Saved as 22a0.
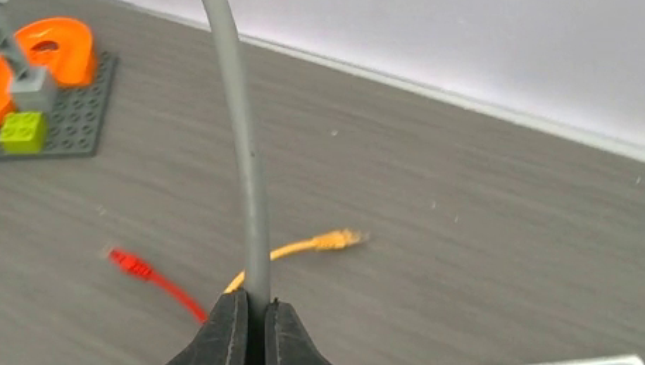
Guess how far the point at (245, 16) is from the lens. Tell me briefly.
Looks like 616 mm.
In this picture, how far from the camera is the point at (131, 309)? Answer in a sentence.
It's 447 mm away.
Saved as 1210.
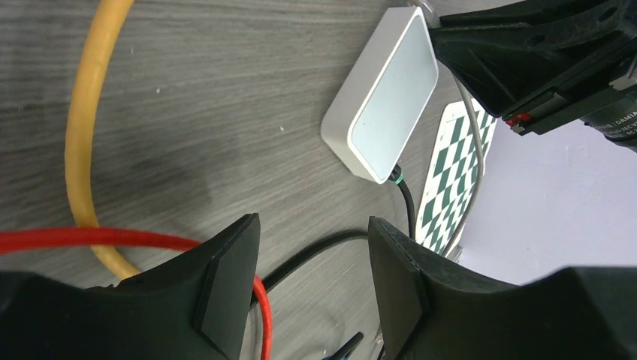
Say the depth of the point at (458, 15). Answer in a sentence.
I'd estimate 226 mm.
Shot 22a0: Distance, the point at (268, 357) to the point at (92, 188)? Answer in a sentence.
It's about 459 mm.
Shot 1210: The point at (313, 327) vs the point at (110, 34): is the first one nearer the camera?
Nope
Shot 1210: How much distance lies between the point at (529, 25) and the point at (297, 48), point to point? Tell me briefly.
Best guess: 145 mm.
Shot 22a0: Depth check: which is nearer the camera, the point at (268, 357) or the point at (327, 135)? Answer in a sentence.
The closer one is the point at (268, 357).
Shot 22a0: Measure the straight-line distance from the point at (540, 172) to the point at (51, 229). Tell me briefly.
Roughly 405 mm.
